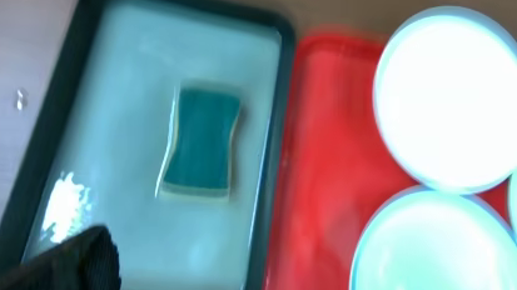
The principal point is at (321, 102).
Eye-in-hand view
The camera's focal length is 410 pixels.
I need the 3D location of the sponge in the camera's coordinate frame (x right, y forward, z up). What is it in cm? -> -9.6, 34.7, -0.4
